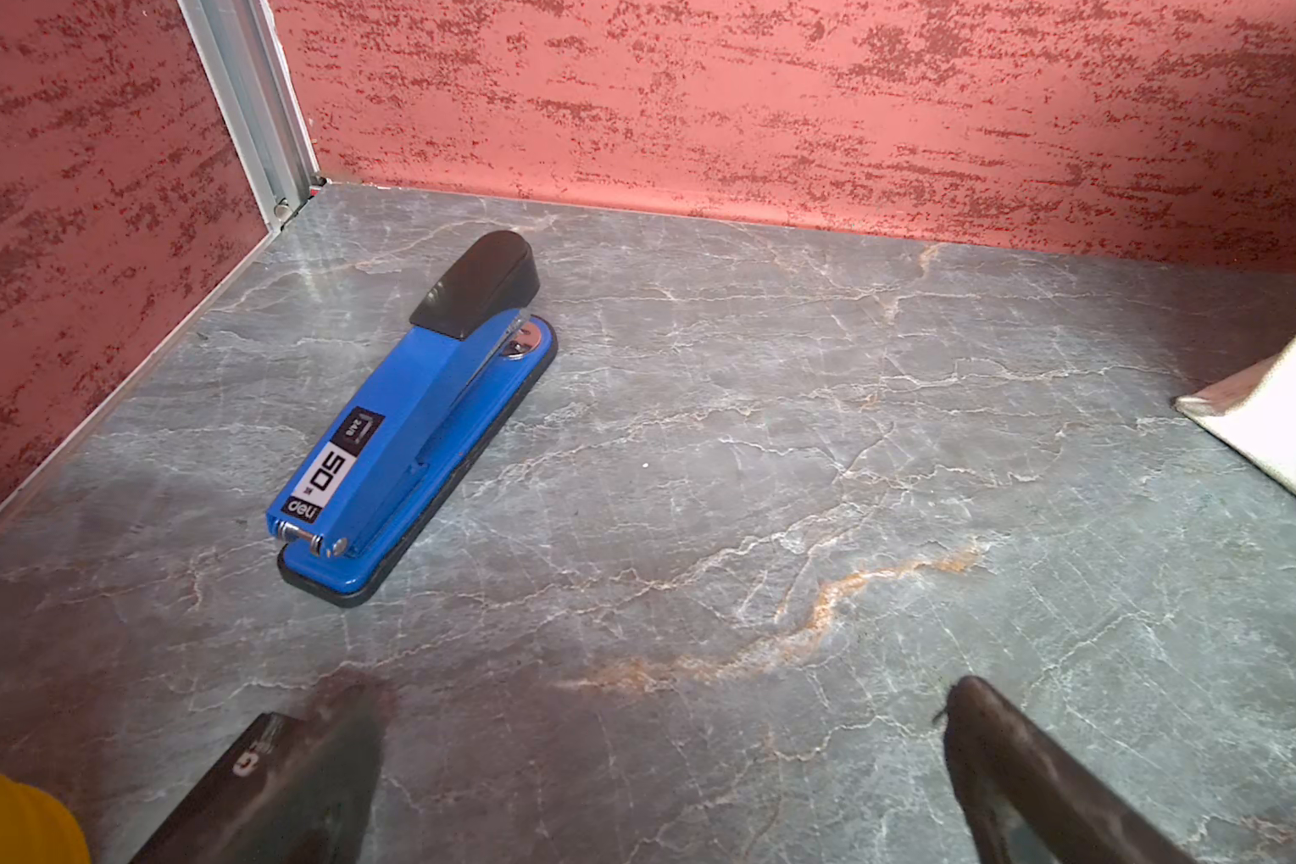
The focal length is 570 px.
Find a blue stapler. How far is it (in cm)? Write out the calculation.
Location: (435, 401)
Edge pixels: (366, 380), (473, 461)
Size in pixels = sqrt((473 - 366)^2 + (461 - 380)^2) = 134 px
True size: about 5.3 cm
Distance from the camera = focal length * true size / size in pixels = 570 * 5.3 / 134 = 22.5 cm
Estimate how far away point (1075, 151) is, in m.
0.401
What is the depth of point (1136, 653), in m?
0.212
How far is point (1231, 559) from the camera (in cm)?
24.5
